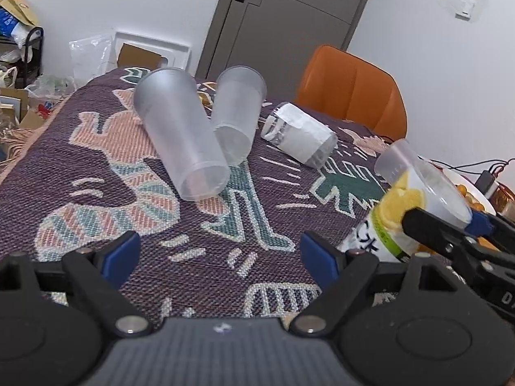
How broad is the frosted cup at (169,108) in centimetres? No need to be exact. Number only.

6

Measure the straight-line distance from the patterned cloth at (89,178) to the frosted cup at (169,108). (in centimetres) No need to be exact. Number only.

11

